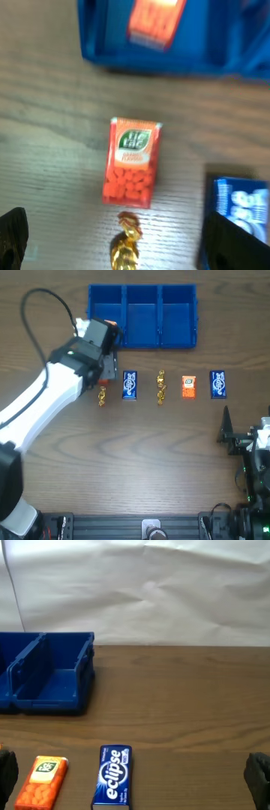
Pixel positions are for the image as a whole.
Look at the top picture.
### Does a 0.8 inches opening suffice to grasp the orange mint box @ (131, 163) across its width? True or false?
False

